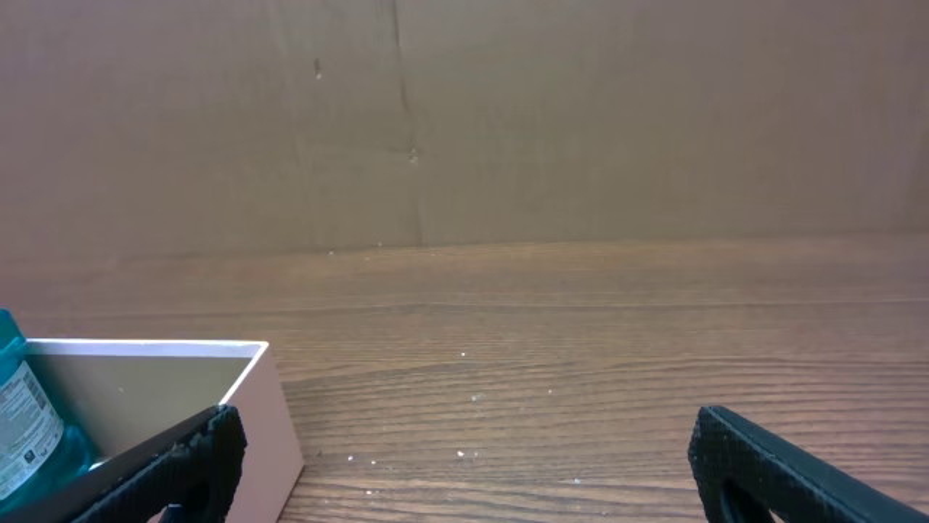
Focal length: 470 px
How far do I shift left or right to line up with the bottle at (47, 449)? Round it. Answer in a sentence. Measured left/right from the fingertips, the bottle at (47, 449) sits 25 cm left.
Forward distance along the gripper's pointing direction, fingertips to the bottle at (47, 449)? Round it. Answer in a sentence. Looking down the gripper's axis, the fingertips are behind the bottle at (47, 449) by 14 cm.
